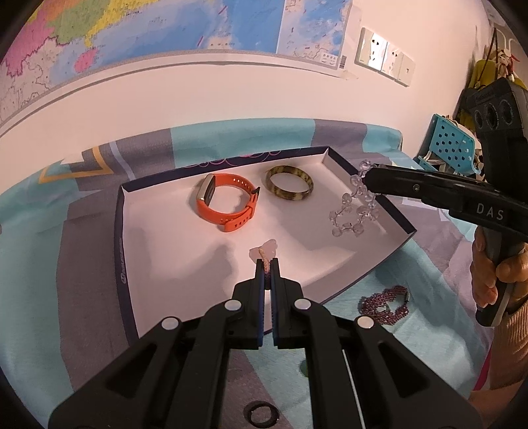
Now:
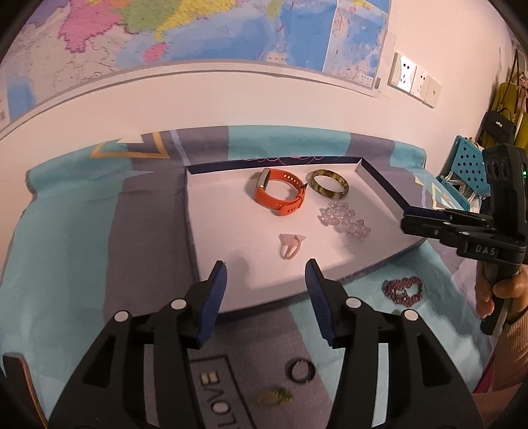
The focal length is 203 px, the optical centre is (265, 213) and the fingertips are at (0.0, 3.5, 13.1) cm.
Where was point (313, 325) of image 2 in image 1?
[272, 364]
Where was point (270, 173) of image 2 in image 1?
[215, 179]
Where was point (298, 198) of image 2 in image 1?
[247, 207]
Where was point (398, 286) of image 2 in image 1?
[378, 301]
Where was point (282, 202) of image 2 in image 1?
[227, 215]
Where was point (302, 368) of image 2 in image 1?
[263, 411]
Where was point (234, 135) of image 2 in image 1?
[178, 138]
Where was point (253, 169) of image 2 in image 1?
[196, 176]
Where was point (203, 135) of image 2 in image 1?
[144, 143]
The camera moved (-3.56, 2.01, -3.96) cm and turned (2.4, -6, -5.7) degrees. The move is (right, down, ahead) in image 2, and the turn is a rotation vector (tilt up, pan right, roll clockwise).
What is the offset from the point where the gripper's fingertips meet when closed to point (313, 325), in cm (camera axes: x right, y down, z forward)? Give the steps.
Same point in image 1: (272, 364)
Lens distortion: too large to triangulate
Depth ≈ 15.3 cm
Right of the camera ≈ 4.2 cm
Down from the camera ≈ 9.7 cm
From the fingertips = (right, down, depth) − fingertips = (4.2, 9.7, 15.3) − (0.0, 3.5, 13.1) = (4.2, 6.2, 2.2) cm
If I closed now, would that point be between the fingertips? no
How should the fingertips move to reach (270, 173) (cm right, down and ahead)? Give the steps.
Same point in image 1: (215, 179)
Lens distortion: small
Without the rotation = (215, 179) rotated by (-2.4, 6, 5.7) degrees = (240, 185)
Parallax in x = 240 − 270 = -30 px
Pixels from centre = 240 − 265 = -25 px
Depth = (focal length × move right − pixels from centre × move ahead) ÷ parallax = (203 × (-3.56) − (-25) × (-3.96)) ÷ (-30) = (-722.68 − 99) ÷ (-30) = -821.68 ÷ (-30) = 27.4 cm
Right of the camera = (x − centre x) × depth ÷ focal length = (270 − 265) × 27.4 ÷ 203 = 0.7 cm
Down from the camera = (y − centre y) × depth ÷ focal length = (173 − 213) × 27.4 ÷ 203 = -5.4 cm
From the fingertips = (right, down, depth) − fingertips = (0.7, -5.4, 27.4) − (0.0, 3.5, 13.1) = (0.7, -8.9, 14.3) cm
If I closed now, would that point be between the fingertips? no
